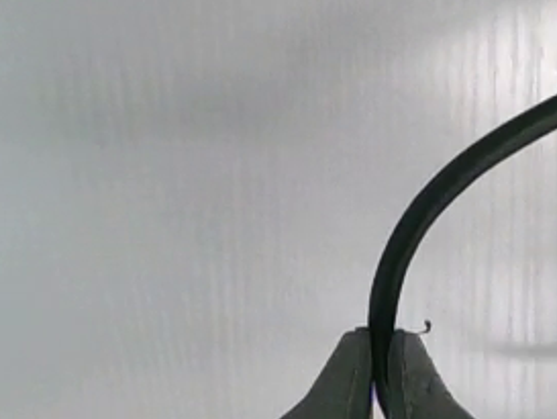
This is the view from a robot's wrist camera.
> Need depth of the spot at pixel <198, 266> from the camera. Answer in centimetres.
About 27.1 cm.
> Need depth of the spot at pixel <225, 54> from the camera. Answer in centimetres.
About 25.5 cm.
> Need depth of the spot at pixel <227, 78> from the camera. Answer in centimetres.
About 25.6 cm.
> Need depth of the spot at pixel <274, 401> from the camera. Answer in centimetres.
About 27.9 cm.
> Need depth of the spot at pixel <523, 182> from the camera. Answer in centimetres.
About 25.2 cm.
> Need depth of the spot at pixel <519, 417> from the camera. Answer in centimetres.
About 27.0 cm.
